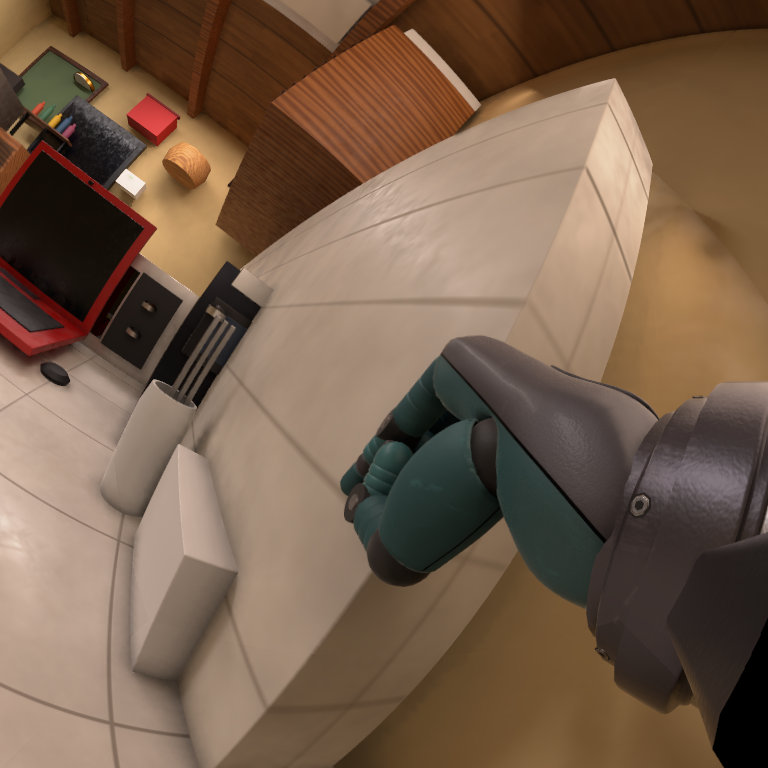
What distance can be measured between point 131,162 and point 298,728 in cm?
383.6

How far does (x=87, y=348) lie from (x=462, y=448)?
4.982ft

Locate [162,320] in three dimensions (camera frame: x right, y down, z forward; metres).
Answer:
(-0.878, -0.252, 1.174)

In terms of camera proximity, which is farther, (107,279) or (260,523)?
(107,279)

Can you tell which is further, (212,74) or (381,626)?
(212,74)

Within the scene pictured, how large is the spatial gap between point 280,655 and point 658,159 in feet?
2.67

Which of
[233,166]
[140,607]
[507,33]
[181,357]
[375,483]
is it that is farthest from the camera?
[233,166]

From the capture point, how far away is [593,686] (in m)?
0.17

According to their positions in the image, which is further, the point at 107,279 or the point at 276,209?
the point at 276,209

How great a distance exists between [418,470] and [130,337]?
4.762ft

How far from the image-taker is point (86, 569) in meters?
0.27

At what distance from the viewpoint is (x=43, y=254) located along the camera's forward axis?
777 millimetres

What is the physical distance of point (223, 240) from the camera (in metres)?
2.94

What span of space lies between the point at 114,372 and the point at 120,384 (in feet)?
0.38

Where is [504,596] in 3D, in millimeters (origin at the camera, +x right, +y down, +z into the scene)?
(116, 204, 278)

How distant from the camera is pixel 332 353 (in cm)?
33.1

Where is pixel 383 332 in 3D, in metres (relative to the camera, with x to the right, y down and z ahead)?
(0.000, -0.042, 0.282)

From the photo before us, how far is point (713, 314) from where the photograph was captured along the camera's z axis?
24.8cm

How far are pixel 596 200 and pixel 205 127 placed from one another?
3886 millimetres

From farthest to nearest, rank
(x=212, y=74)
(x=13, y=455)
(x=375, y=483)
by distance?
(x=212, y=74) → (x=13, y=455) → (x=375, y=483)

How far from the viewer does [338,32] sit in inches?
47.04

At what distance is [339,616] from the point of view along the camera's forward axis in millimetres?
157

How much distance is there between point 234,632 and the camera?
206 millimetres
